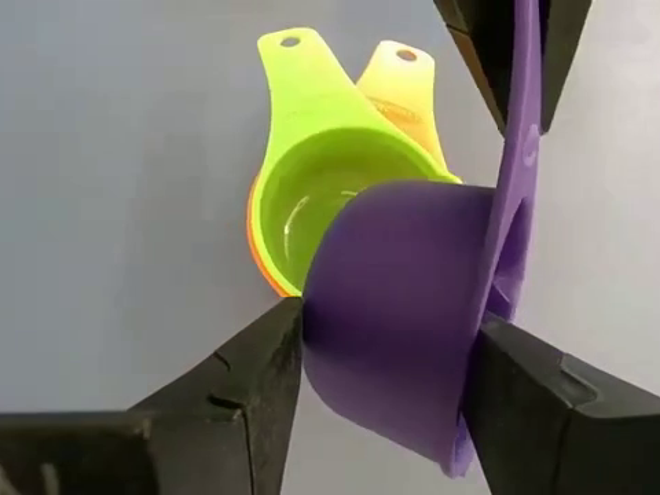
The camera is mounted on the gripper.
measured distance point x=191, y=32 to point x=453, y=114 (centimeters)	14.7
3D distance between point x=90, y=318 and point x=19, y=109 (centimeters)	11.1
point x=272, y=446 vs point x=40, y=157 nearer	point x=272, y=446
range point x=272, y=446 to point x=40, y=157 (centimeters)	20.3
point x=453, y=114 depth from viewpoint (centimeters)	24.4
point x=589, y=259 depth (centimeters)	22.4
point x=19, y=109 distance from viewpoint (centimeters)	22.3
